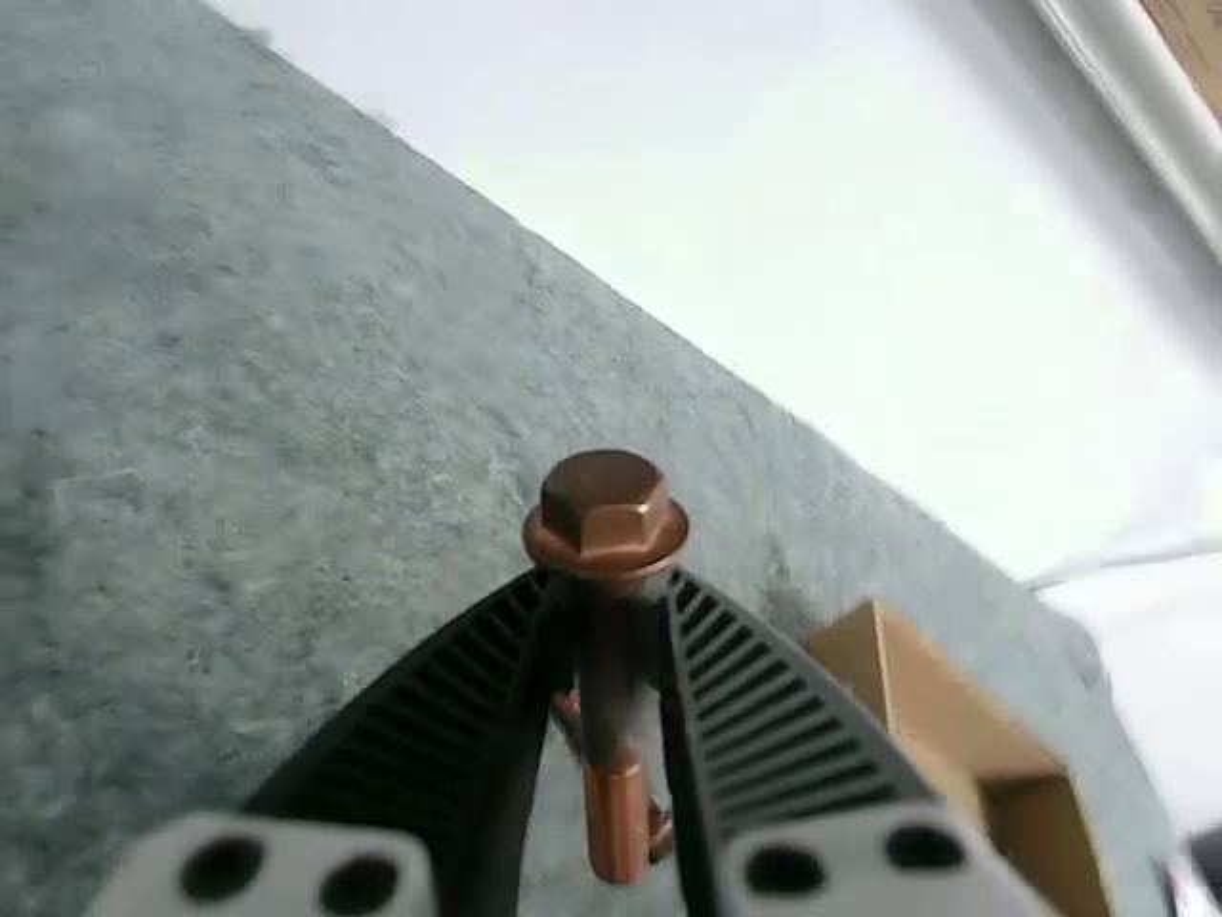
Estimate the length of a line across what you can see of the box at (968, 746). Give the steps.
Real size ≈ 16.2 cm
Endpoints: (841, 619), (1103, 881)
Size in pixels = √((1103 − 841)² + (881 − 619)²) = 371 px
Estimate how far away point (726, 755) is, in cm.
8.8
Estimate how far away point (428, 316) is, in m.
0.380
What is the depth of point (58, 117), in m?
0.299
